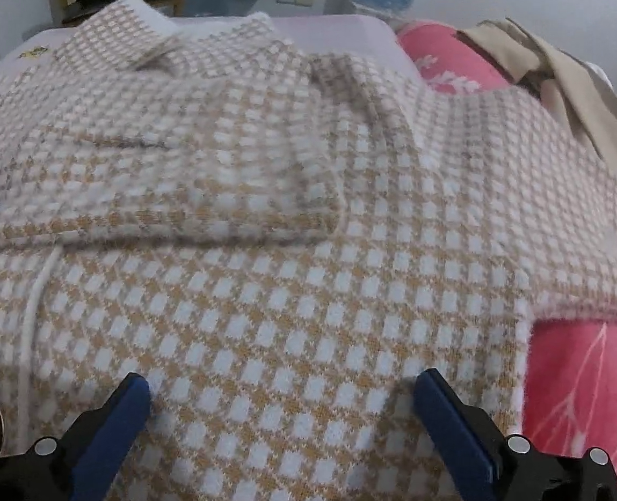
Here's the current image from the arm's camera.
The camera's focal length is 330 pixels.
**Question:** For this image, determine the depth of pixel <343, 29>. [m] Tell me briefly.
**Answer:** Its depth is about 0.322 metres.

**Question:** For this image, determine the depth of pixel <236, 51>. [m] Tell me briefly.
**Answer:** Its depth is about 0.225 metres.

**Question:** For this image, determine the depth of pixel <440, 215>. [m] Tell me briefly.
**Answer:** Its depth is about 0.130 metres.

